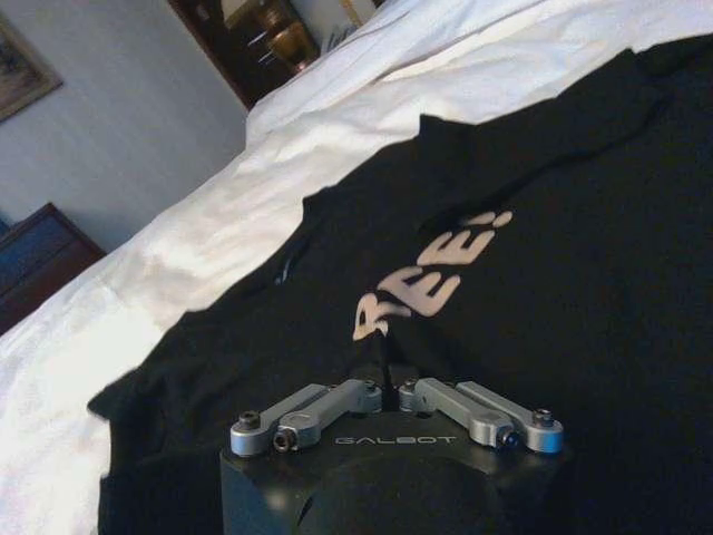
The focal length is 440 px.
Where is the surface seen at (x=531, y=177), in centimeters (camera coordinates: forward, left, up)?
(29.4, -11.6, 6.4)

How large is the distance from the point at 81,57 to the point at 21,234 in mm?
1290

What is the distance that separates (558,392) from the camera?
0.172 metres

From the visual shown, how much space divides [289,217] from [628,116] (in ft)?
1.185

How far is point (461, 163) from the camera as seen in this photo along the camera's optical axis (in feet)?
1.221

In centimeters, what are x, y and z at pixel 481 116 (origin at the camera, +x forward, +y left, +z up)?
(46.3, -13.0, 16.6)

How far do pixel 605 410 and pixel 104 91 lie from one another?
3480mm

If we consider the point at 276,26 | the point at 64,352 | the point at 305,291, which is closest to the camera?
the point at 305,291

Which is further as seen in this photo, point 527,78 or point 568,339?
point 527,78

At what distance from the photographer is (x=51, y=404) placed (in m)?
0.509

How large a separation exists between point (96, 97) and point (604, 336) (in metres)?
3.445

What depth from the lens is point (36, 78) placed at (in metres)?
2.665

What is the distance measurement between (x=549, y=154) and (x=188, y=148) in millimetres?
3337

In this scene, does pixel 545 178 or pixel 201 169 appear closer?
pixel 545 178

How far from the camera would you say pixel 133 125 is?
117.81 inches

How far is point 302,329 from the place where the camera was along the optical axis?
31.1 cm

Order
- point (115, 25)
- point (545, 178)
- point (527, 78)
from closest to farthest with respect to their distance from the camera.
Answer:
point (545, 178), point (527, 78), point (115, 25)

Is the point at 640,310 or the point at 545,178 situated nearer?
the point at 640,310

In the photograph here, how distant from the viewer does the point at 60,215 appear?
2.381 m

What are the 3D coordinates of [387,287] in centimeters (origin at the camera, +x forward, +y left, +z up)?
(28.8, -1.9, -0.9)

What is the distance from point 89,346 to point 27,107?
2867mm

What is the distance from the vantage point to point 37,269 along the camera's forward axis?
233.0 centimetres

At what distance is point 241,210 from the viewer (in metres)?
0.694
